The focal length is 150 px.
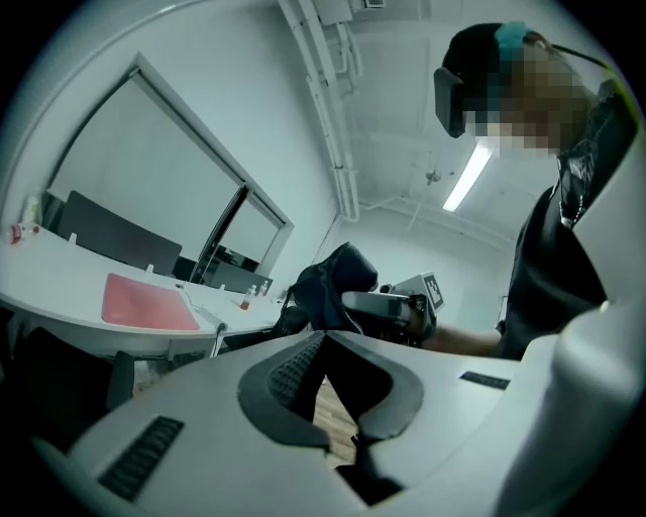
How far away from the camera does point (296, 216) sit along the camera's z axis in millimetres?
1881

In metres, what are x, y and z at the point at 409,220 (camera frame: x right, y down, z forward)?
(1.788, -0.783, 2.858)

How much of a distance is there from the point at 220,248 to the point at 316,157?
5.243 feet

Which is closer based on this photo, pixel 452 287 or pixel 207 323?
pixel 207 323

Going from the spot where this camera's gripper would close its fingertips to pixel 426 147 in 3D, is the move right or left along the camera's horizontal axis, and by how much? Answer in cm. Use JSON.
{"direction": "right", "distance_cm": 143.2}

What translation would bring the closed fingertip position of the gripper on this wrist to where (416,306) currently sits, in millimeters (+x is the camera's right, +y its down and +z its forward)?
(123, 14, 79)

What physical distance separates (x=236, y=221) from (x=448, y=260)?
11.476 ft

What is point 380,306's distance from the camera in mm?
175

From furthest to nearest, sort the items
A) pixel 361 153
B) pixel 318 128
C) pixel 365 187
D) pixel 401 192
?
pixel 365 187, pixel 401 192, pixel 361 153, pixel 318 128

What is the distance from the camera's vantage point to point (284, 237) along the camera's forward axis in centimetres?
190.9

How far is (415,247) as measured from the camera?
268.4cm

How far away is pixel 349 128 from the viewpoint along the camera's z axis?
72.80 inches

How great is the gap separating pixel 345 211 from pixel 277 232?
152.5 centimetres

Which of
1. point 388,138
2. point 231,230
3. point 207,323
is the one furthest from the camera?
point 388,138

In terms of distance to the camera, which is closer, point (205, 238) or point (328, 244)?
point (205, 238)

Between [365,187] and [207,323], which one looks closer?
[207,323]

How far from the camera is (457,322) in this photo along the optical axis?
2.129 metres

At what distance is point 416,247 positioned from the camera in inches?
105.48

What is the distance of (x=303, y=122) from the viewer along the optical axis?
132.7cm

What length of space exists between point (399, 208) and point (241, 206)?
282.7cm

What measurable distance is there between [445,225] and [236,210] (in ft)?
11.754

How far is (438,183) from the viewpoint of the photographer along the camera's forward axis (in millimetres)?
2021

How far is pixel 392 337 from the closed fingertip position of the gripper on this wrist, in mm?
138

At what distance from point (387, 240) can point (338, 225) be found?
1.016 meters

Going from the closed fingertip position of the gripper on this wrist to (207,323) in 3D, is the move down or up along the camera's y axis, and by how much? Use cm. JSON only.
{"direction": "down", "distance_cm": 28.7}

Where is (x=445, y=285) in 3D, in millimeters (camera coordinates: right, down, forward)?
(2290, 503, 2371)

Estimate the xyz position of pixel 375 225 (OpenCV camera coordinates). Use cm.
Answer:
(108.6, -67.0, 298.0)
